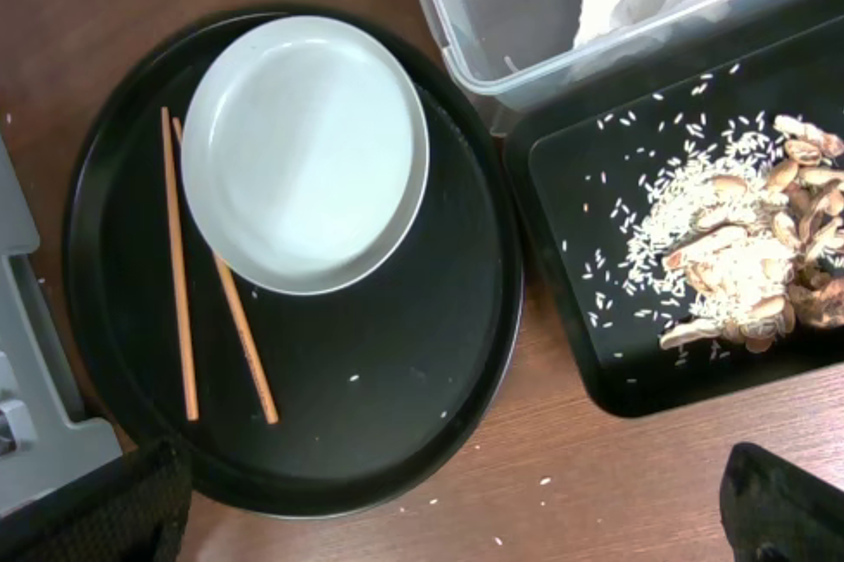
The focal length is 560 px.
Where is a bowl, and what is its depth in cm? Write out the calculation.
Location: (306, 152)
Edge pixels: (305, 18), (305, 293)
Apparent size = 293 - 18 = 275 px
True size ~ 18.7 cm
Depth = focal length * true size / apparent size = 560 * 18.7 / 275 = 38.1 cm
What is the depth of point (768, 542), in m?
0.081
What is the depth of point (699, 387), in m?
0.336
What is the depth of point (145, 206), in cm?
43.9
